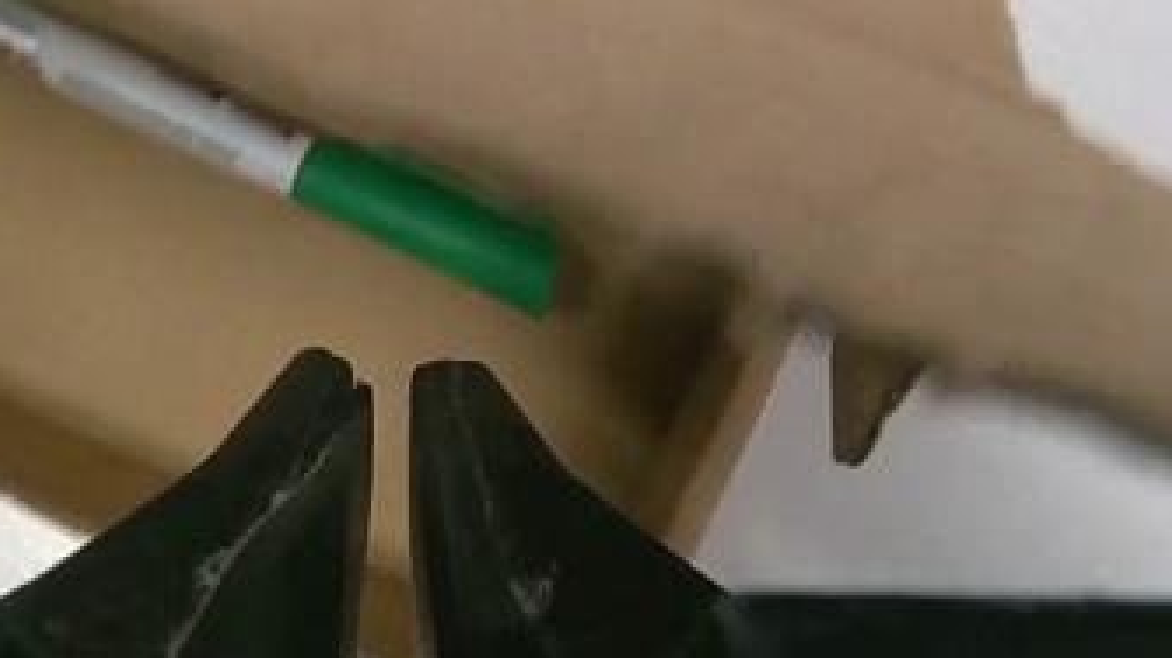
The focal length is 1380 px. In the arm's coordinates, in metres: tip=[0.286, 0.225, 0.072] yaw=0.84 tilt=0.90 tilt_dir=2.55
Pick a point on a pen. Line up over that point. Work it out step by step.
Pen: pixel (397, 201)
Where the gripper would land: (462, 338)
Gap right in the image ≈ -0.008 m
Gap up in the image ≈ 0.021 m
Image right, in the arm's axes = (cos(yaw), sin(yaw)) = (cos(0.84), sin(0.84)) = (0.667, 0.745)
Image up, in the arm's axes = (-sin(yaw), cos(yaw)) = (-0.745, 0.667)
Move = gap right * image right + gap up * image up = -0.008 * (0.667, 0.745) + 0.021 * (-0.745, 0.667) = (-0.021, 0.008) m
New position = tip + move = (0.286, 0.225) + (-0.021, 0.008) = (0.265, 0.233) m
Length of the move = sqrt((-0.021)^2 + 0.008^2) = 0.022 m
Already lined up (within 0.02 m)? 0.022 >= 0.02, so no
